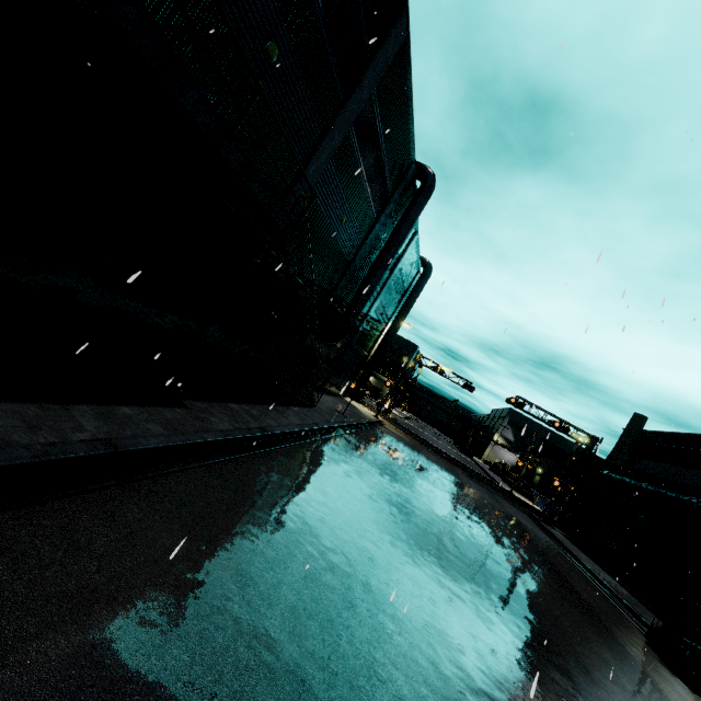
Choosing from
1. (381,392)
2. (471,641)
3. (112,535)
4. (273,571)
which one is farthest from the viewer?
(381,392)

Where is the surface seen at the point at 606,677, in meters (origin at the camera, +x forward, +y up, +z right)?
(7.92, -7.39, 5.78)

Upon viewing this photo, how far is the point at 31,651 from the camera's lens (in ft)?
8.50

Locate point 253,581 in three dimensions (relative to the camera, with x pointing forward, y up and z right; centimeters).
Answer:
(454, -299, -126)

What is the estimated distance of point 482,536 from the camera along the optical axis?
45.9ft

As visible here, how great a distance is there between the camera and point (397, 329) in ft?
112

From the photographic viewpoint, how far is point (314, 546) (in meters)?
6.19

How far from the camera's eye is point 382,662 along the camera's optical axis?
4.48m

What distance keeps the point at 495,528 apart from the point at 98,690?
18.0 m

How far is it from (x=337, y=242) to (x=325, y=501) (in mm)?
12868

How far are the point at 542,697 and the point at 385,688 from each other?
3661 mm

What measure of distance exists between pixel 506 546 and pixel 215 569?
47.2 ft

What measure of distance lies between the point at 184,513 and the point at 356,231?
54.1 feet

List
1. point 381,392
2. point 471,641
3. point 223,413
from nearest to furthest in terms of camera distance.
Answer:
point 471,641 < point 223,413 < point 381,392

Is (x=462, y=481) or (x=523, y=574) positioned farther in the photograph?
(x=462, y=481)

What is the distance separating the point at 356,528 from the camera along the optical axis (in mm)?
7887

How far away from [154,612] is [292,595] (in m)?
1.88

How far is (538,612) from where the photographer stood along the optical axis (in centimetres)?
938

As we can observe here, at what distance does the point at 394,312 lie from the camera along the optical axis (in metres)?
35.4

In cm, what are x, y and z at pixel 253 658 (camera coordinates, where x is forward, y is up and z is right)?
(353, -310, -97)

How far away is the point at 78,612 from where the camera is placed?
3014 millimetres

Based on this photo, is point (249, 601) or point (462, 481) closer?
point (249, 601)

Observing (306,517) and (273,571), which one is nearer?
(273,571)
